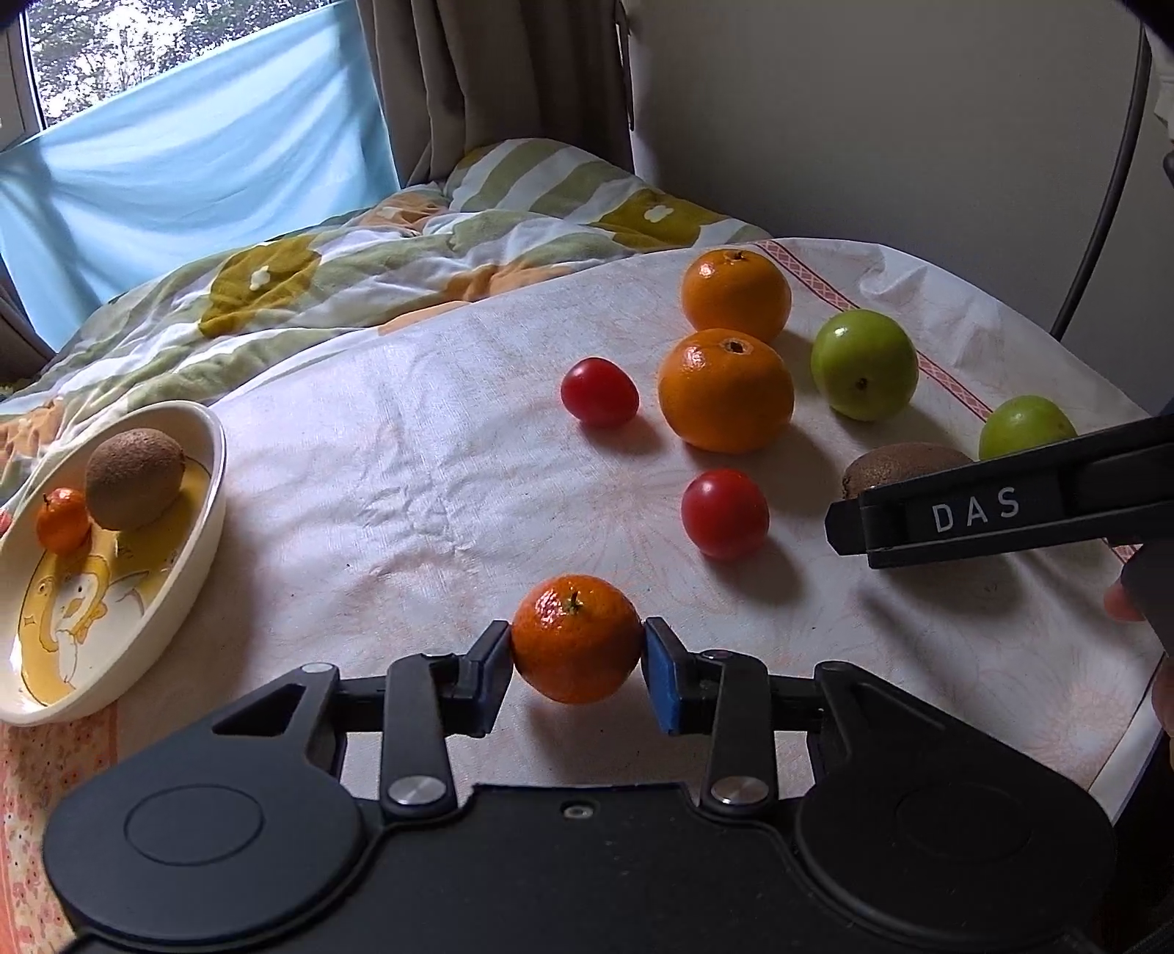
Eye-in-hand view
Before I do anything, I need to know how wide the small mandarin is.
About 3.5 centimetres
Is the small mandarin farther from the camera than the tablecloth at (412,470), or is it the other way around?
The tablecloth
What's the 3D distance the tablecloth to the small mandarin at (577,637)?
About 13.9 centimetres
